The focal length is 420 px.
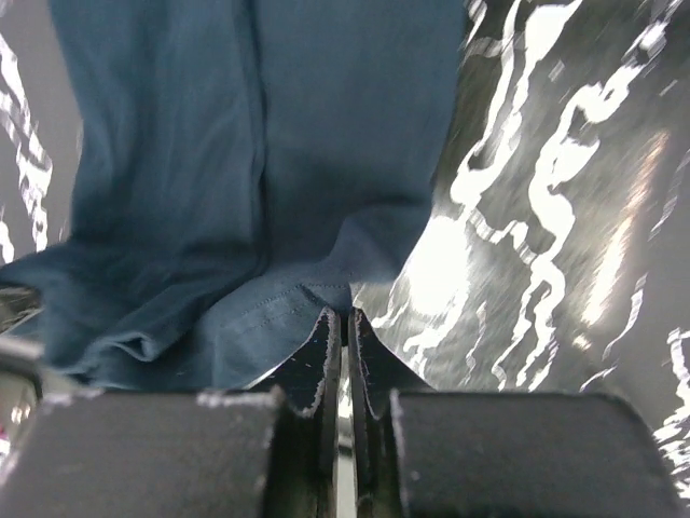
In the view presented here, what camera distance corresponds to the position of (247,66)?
21.8 centimetres

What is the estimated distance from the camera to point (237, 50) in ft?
0.70

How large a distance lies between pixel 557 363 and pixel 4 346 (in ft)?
1.42

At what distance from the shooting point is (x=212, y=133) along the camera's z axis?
0.24 meters

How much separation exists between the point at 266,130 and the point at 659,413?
0.29 m

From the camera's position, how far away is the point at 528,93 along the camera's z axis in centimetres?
20.3

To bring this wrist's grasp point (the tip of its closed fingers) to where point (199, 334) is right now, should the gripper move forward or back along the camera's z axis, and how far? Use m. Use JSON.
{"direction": "forward", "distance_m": 0.074}

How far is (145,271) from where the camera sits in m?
0.26

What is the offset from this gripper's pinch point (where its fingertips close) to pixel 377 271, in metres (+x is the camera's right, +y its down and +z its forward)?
(0.017, -0.015, 0.072)

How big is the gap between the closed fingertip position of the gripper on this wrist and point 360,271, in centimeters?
6.5

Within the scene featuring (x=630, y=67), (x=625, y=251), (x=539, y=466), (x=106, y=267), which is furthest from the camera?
(x=106, y=267)

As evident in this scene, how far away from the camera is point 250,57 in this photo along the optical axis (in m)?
0.21

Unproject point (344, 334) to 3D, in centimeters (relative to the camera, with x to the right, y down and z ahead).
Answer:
(-0.1, 2.1, 12.4)

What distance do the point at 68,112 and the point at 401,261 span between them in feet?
0.74

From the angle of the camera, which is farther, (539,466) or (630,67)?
(630,67)

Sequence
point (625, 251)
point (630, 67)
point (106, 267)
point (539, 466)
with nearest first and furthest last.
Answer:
point (539, 466) < point (630, 67) < point (625, 251) < point (106, 267)

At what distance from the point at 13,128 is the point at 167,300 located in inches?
6.69

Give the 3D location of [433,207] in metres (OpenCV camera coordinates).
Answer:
(0.047, -0.031, 0.234)

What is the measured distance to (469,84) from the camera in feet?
0.68

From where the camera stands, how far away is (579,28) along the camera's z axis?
0.618 ft

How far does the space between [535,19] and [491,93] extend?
0.115 feet

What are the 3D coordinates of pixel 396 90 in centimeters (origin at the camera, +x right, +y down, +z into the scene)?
(2.4, -8.7, 21.1)

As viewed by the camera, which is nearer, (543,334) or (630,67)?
(630,67)

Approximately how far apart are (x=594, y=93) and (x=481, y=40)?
0.06m

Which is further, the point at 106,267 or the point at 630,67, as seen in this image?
the point at 106,267

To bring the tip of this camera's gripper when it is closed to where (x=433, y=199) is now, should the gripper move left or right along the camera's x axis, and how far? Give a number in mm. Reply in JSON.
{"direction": "right", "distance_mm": 48}

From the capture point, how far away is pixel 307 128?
0.23m
